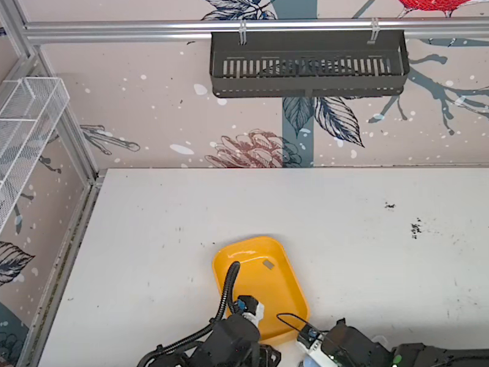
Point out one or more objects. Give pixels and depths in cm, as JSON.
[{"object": "aluminium top crossbar", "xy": [13, 30], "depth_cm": 92.6}, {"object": "black hanging wire basket", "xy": [307, 64], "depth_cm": 105.8}]
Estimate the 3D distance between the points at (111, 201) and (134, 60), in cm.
37.7
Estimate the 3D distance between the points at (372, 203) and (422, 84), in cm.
32.0
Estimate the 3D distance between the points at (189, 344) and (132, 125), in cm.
72.3
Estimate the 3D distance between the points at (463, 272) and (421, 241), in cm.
11.8
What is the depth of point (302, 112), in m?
1.154
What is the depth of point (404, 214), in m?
1.134
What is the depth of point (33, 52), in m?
0.963
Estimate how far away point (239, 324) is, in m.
0.661
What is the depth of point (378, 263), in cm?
105.7
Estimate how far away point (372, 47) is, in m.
0.946
